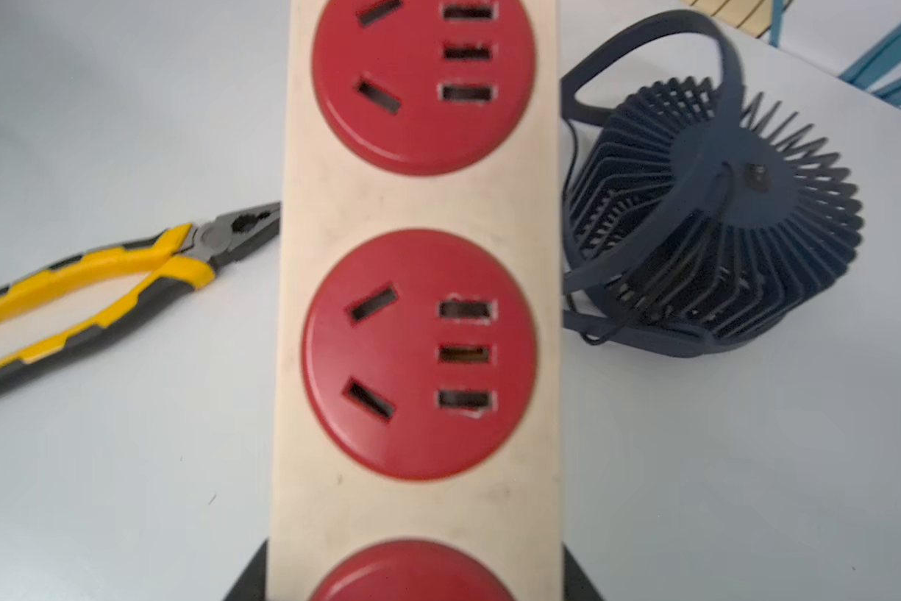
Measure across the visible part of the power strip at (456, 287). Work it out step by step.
True size ≈ 4.4 cm
Opposite edges: (282, 287), (559, 287)
Apparent size = 559 − 282 = 277 px
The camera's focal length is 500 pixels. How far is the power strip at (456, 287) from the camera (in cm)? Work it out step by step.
Distance from the camera = focal length × true size ÷ apparent size = 500 × 4.4 ÷ 277 = 7.9 cm
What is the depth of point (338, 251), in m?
0.080
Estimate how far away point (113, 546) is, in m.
0.217
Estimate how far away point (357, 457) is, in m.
0.076
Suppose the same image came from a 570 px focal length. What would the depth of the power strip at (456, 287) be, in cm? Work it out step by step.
Distance from the camera = focal length × true size ÷ apparent size = 570 × 4.4 ÷ 277 = 9.1 cm
